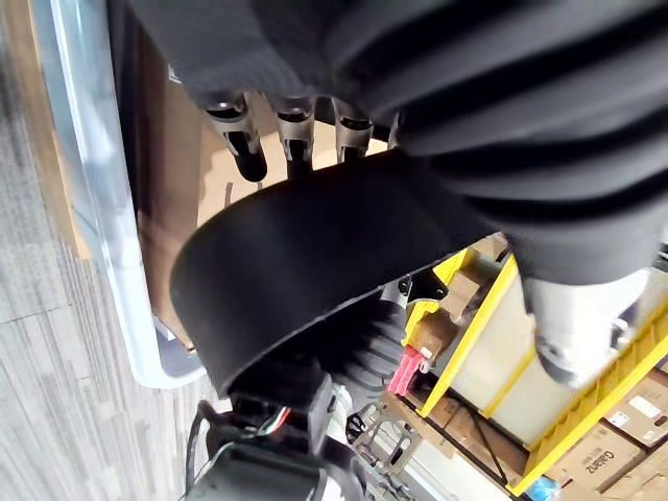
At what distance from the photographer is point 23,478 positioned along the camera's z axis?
36.51 inches

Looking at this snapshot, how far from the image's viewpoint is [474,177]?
61 mm

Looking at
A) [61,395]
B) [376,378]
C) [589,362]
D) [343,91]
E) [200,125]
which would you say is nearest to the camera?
[343,91]

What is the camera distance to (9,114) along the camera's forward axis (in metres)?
0.552

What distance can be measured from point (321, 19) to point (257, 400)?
0.140 m

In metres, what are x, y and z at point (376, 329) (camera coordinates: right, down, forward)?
(0.023, 0.040, 0.212)

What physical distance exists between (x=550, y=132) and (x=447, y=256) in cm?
8.2

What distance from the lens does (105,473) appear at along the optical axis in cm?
115.9

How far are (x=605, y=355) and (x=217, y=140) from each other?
0.269m

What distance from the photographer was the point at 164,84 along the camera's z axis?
253 millimetres

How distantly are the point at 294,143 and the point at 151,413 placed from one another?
1335 millimetres

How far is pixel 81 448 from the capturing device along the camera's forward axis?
40.32 inches

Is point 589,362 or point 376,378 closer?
point 589,362

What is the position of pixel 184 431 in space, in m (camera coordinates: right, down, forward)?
(-0.652, 0.677, 1.356)

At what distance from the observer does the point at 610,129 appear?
1.72 inches

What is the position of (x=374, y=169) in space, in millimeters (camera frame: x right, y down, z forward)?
(14, -42, 136)

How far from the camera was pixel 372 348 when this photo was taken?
20.5cm

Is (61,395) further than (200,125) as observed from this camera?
Yes

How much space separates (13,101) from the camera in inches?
21.50

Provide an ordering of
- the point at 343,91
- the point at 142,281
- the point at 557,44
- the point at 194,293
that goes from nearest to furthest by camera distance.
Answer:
the point at 557,44 < the point at 343,91 < the point at 194,293 < the point at 142,281

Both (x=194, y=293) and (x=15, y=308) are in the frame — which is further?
(x=15, y=308)

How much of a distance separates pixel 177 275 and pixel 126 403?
47.03 inches

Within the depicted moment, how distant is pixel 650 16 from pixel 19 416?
49.06 inches
